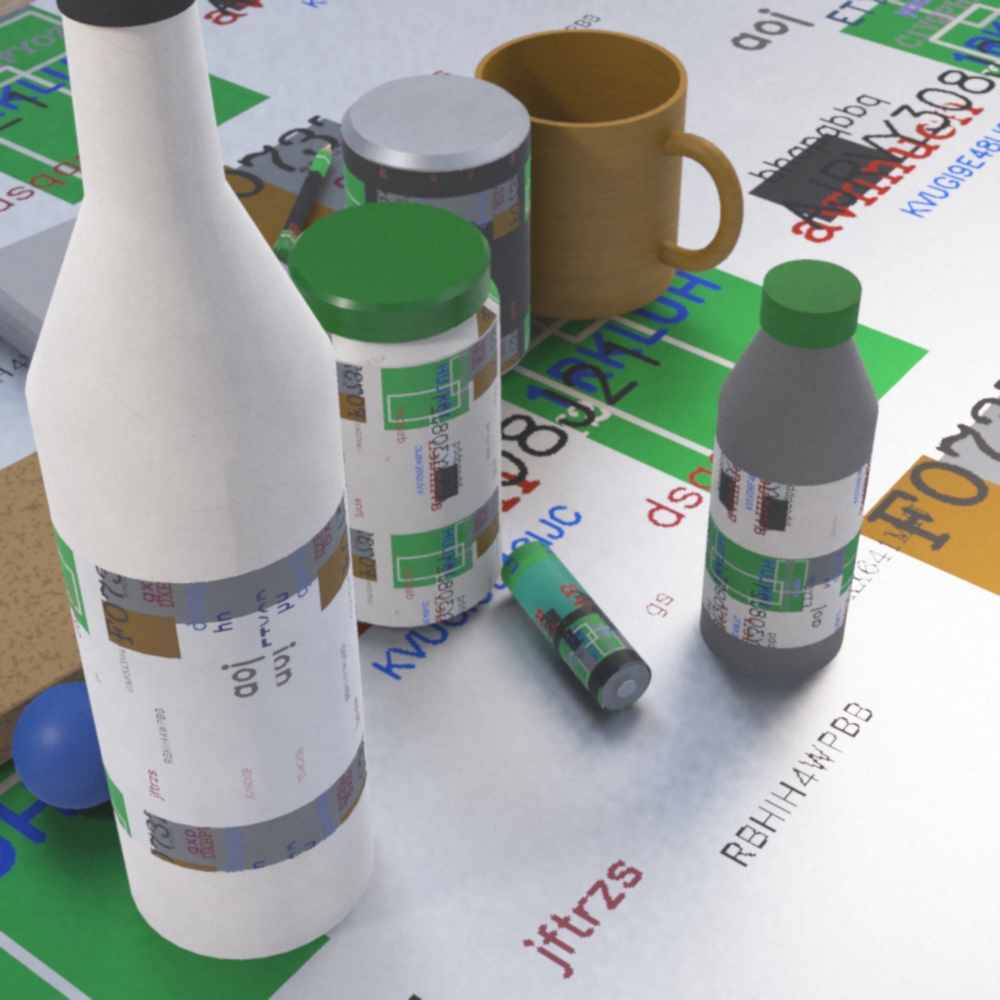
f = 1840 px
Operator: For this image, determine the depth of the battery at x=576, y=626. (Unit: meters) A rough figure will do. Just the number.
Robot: 0.62
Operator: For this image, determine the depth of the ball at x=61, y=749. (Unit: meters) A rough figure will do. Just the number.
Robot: 0.56
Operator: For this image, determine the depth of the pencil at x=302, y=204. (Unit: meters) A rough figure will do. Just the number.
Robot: 0.86
